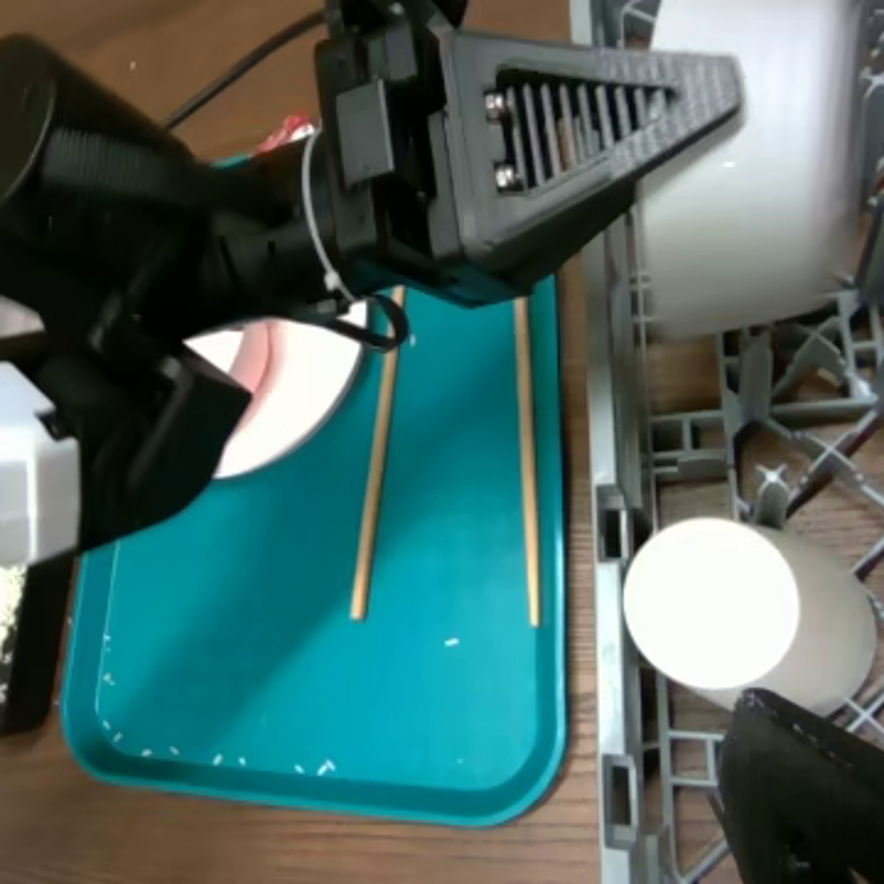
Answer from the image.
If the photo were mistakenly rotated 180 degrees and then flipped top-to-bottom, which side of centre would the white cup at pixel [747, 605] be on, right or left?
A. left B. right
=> A
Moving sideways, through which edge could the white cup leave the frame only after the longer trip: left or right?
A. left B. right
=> A
